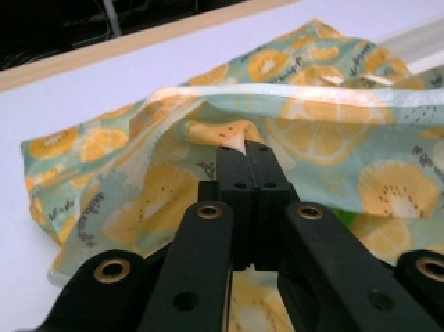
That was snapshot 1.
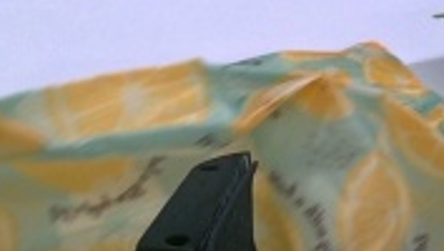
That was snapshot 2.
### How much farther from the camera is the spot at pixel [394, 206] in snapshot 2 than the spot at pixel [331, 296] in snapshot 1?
0.138 m

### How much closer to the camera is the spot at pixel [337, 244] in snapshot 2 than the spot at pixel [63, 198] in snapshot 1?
0.049 m

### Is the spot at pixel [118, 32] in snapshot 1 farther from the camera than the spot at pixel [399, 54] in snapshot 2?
yes

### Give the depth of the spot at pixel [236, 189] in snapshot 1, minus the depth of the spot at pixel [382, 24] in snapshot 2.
-0.291 m

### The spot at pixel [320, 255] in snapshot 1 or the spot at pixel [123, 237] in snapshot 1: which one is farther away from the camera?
the spot at pixel [123, 237] in snapshot 1

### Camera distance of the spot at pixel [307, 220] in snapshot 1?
0.072 m

